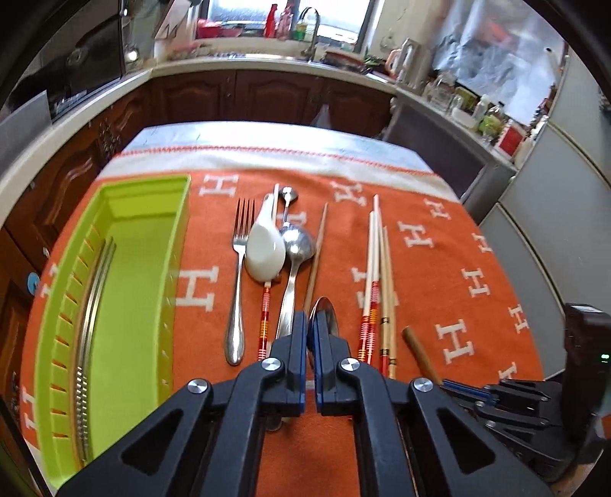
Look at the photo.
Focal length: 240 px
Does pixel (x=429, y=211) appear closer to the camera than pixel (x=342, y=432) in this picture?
No.
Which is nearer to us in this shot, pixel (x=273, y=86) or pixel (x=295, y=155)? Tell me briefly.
Pixel (x=295, y=155), I think.
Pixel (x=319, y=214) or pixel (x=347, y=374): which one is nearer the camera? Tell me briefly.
Pixel (x=347, y=374) sits closer.
